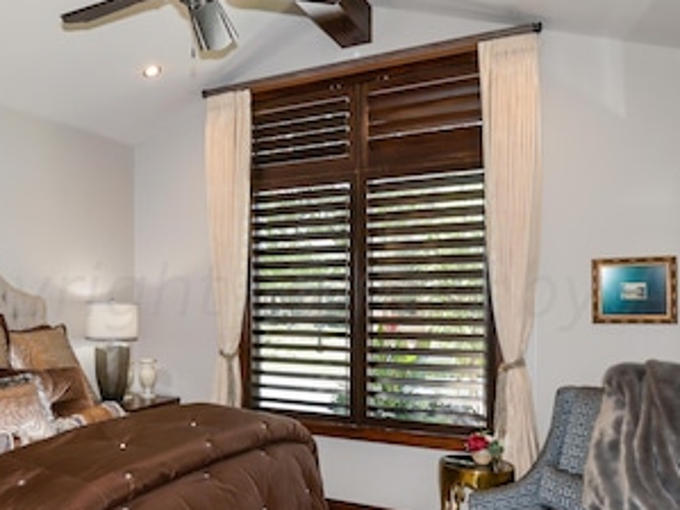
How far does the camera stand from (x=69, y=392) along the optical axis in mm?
3176

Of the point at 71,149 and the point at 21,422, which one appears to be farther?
the point at 71,149

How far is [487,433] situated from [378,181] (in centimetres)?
170

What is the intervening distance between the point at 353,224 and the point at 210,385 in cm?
160

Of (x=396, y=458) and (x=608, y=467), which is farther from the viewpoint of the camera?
(x=396, y=458)

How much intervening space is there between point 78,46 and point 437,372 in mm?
2960

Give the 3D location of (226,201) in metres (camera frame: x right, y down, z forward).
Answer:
(-0.84, -0.39, 4.89)

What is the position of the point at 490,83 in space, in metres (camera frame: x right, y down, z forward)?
(0.82, -0.99, 4.32)

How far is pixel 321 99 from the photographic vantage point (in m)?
4.85

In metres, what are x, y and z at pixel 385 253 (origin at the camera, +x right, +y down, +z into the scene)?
(0.26, 0.00, 4.59)

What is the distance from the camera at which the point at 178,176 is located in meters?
5.23

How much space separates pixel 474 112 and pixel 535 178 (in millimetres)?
569

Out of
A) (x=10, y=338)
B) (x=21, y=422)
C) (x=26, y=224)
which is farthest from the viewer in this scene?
(x=26, y=224)

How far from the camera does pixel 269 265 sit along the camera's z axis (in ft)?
16.2

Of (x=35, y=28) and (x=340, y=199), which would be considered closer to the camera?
(x=35, y=28)

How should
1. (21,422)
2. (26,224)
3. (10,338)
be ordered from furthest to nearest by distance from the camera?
(26,224) → (10,338) → (21,422)

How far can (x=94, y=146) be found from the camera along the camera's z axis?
4935 millimetres

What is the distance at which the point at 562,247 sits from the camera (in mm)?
4265

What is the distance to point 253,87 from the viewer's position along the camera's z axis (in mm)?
4963

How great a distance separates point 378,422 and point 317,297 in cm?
92

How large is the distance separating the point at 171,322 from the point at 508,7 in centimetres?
307

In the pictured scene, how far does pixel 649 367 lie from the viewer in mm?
3378

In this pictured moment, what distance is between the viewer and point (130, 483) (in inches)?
84.9
